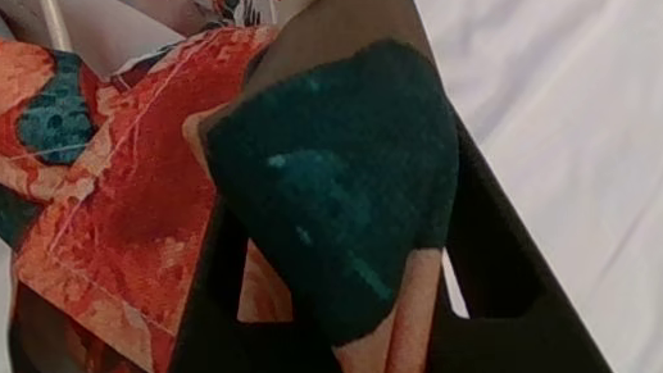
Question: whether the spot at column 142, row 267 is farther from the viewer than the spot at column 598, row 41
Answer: No

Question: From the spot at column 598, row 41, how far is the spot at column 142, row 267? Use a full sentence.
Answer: The distance from the spot at column 598, row 41 to the spot at column 142, row 267 is 18.3 inches.

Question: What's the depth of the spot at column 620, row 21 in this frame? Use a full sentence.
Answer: Relative to the camera, the spot at column 620, row 21 sits at a depth of 21.3 inches.

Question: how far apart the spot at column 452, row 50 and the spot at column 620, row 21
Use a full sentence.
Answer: distance from the spot at column 452, row 50 to the spot at column 620, row 21 is roughly 4.7 inches

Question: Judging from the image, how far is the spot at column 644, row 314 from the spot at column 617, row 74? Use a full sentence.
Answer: Taking depth into account, the spot at column 644, row 314 and the spot at column 617, row 74 are 6.4 inches apart.

